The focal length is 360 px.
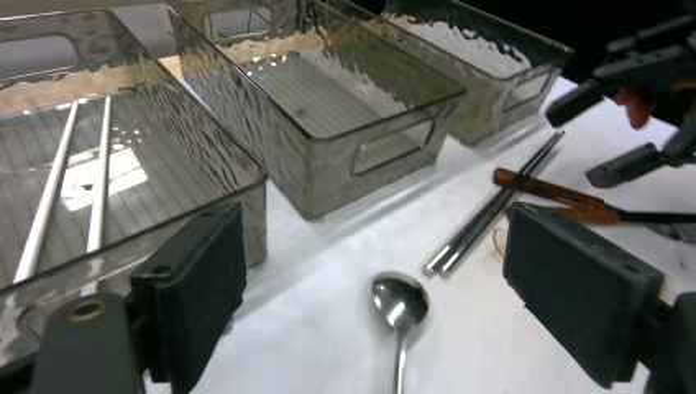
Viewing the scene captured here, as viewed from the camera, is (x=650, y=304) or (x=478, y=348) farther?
(x=478, y=348)

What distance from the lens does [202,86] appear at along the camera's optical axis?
0.345 m

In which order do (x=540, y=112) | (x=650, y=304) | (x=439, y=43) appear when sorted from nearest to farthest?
(x=650, y=304) → (x=540, y=112) → (x=439, y=43)

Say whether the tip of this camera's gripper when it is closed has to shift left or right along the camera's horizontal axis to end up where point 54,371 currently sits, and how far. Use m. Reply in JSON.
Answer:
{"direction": "left", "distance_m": 0.050}

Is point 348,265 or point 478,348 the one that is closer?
point 478,348

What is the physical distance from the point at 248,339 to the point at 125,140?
0.684 feet

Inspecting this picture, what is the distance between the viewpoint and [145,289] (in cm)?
6.3

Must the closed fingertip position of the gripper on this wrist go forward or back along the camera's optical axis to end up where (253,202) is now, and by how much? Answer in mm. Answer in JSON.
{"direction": "forward", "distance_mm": 76}

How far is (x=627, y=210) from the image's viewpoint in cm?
32.7

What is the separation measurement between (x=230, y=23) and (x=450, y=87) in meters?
0.257

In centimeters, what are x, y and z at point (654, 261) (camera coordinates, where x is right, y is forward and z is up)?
(24.9, 28.4, -5.3)

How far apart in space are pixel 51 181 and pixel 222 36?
0.761 ft

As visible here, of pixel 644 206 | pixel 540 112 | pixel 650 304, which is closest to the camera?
pixel 650 304

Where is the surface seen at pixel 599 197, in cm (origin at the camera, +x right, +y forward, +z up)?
(24.1, 33.5, -0.2)

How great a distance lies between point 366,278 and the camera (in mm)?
239

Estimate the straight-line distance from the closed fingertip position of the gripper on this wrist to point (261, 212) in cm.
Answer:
10.5

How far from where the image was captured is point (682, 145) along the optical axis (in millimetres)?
222

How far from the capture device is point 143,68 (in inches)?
11.35

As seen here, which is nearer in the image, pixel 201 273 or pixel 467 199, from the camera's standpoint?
pixel 201 273

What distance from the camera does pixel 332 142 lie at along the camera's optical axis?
0.219 meters

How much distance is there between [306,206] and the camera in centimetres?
25.8

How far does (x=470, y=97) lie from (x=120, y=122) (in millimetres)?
322

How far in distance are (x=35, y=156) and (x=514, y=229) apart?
34.1 centimetres

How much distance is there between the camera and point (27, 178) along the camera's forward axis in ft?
0.848

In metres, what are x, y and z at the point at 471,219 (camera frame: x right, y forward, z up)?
(0.100, 0.284, -0.018)

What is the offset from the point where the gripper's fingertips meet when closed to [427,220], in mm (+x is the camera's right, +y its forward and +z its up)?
(54, 172, -13)

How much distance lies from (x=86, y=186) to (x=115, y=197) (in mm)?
26
